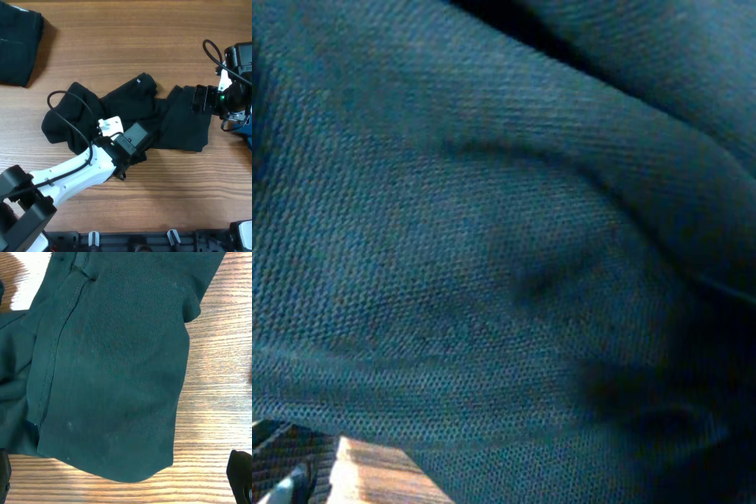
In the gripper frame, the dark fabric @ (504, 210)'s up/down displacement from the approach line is 5 cm up.
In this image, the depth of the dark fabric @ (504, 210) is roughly 7 cm.
